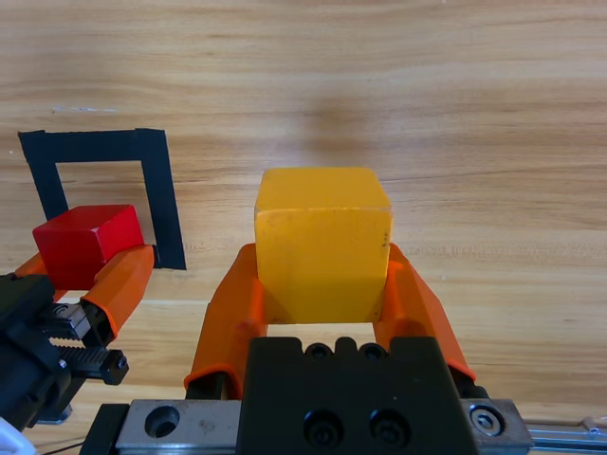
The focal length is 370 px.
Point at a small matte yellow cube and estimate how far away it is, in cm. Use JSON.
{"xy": [323, 218], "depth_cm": 10.6}
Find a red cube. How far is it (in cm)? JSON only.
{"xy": [79, 241], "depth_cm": 20.5}
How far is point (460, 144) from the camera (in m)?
0.226
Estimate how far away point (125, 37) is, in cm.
21.7
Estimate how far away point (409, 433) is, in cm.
6.2
